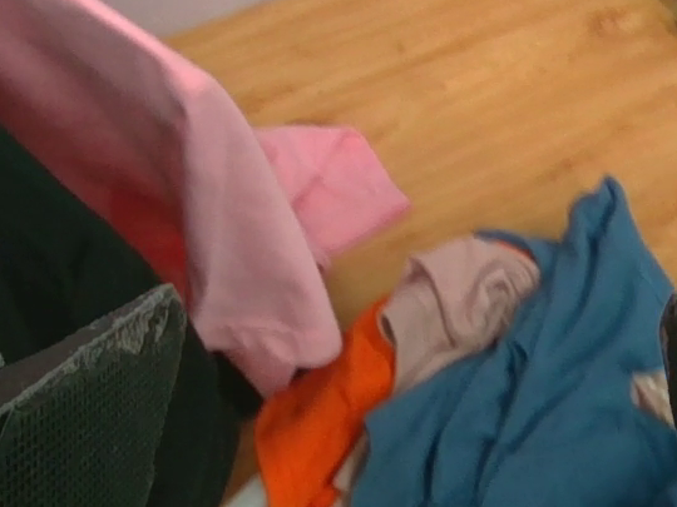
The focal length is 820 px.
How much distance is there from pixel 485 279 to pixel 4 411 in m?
0.39

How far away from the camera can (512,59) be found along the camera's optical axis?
69.3 cm

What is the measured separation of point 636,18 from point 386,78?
242 millimetres

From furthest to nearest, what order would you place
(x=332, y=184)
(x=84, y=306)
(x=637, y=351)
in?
1. (x=332, y=184)
2. (x=637, y=351)
3. (x=84, y=306)

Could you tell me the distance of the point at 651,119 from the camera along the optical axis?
0.67 metres

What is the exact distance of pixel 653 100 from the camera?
26.55 inches

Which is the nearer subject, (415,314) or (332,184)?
(415,314)

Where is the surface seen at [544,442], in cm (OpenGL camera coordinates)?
(12.0, -10.9, -46.8)

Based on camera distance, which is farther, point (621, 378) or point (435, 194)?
point (435, 194)

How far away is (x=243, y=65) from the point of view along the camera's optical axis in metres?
0.69

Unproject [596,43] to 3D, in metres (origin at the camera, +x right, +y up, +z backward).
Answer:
(0.231, 0.188, -0.699)

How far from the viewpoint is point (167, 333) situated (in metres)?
0.14

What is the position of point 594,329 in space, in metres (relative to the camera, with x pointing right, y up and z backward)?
(0.146, -0.043, -0.451)

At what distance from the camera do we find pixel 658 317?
452 millimetres

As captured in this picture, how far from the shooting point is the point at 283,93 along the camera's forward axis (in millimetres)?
680

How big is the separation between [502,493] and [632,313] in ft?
0.42

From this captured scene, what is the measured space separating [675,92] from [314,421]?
0.44 m

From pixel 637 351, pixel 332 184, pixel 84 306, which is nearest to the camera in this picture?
pixel 84 306

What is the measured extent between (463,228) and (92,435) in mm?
532

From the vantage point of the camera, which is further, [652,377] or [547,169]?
[547,169]

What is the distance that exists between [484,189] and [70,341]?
21.54 inches

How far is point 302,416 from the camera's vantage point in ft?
1.50

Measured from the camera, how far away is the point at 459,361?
472 millimetres
